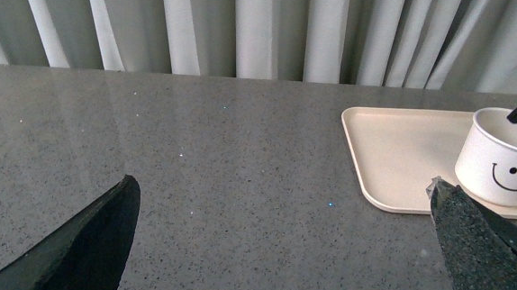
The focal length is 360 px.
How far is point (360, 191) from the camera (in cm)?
43.6
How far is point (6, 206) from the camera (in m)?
0.406
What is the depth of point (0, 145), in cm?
50.7
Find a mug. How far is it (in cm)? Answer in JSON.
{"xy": [500, 167], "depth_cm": 38.0}
